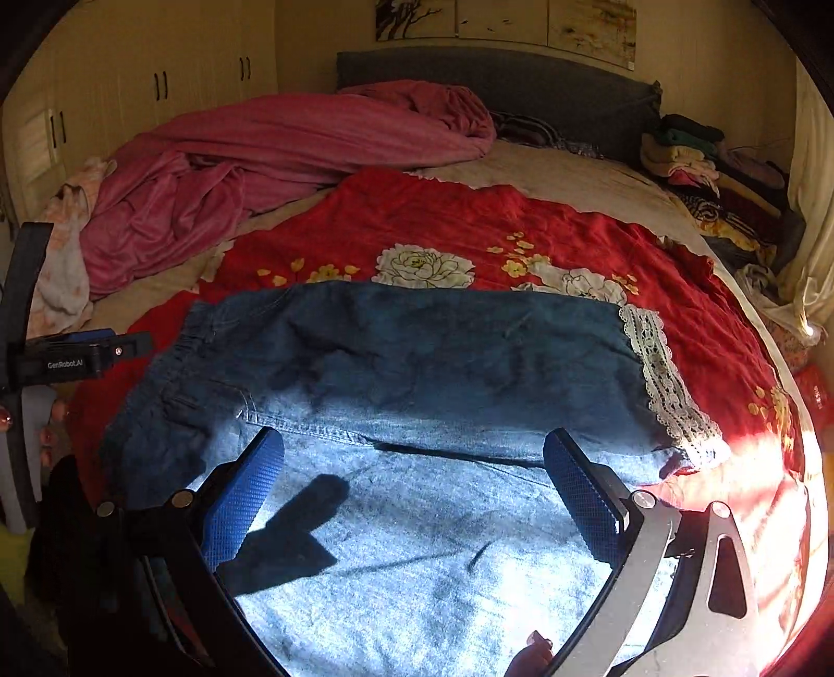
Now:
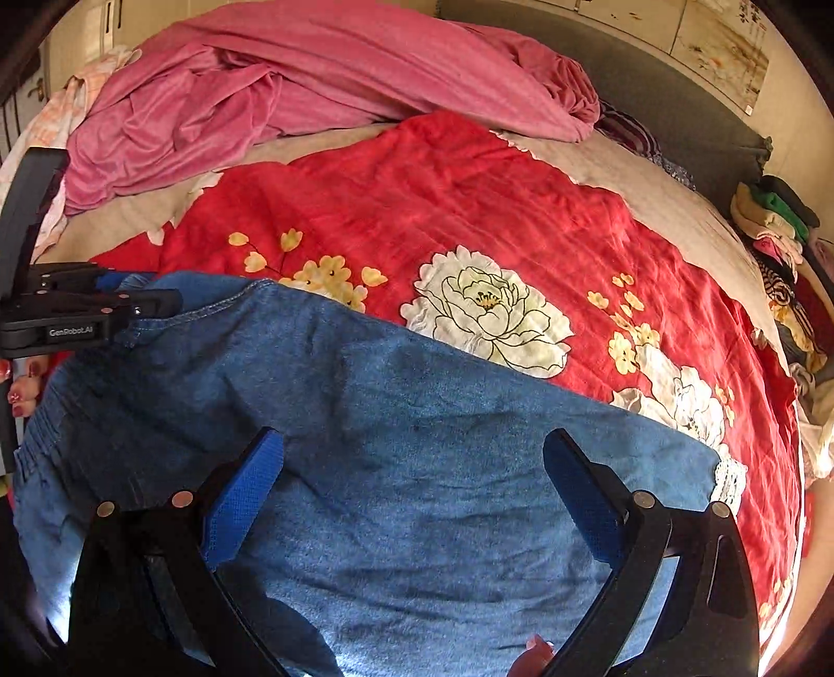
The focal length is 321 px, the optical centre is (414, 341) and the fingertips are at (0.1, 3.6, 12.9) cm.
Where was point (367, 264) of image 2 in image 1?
[346, 264]
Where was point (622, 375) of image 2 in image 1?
[514, 278]
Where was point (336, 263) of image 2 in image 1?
[329, 268]
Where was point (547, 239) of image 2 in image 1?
[455, 229]
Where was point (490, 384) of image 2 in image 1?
[431, 293]
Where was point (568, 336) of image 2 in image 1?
[472, 268]
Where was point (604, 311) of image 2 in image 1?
[500, 253]
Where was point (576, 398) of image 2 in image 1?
[482, 290]
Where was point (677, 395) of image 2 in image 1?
[566, 281]
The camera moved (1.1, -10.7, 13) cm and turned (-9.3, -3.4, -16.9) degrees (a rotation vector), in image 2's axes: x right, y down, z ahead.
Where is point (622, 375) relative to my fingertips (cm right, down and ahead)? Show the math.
Match in image 1: (514, 278)
Lens distortion: too large to triangulate
Estimated depth: about 18.6 cm
Right of the camera: about 14.4 cm
Down from the camera: about 2.3 cm
Offset = (right, down, depth) - fingertips = (14.4, 2.3, 18.6) - (0.1, 3.6, 12.9) = (14.3, -1.3, 5.7) cm
If I closed now, would that point be between the fingertips? no
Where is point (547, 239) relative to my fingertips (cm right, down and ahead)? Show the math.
Match in image 1: (455, 229)
Lens distortion: noticeable, but triangulation still works here
Without the rotation = (455, 229) rotated by (9.3, 3.4, 16.9) degrees = (520, 187)
Shift in y = 187 - 239 = -52 px
Pixels from centre = 187 - 341 = -154 px
Depth = (focal length * move down - pixels from centre * move ahead) / shift = (321 * (-10.7) - (-154) * 13) / (-52) = (-3434.7 - (-2002)) / (-52) = -1432.7 / (-52) = 27.6 cm
Right of the camera: about 12.7 cm
Down from the camera: about -9.7 cm
Offset = (right, down, depth) - fingertips = (12.7, -9.7, 27.6) - (0.1, 3.6, 12.9) = (12.6, -13.3, 14.7) cm
If I closed now, would that point be between the fingertips? no
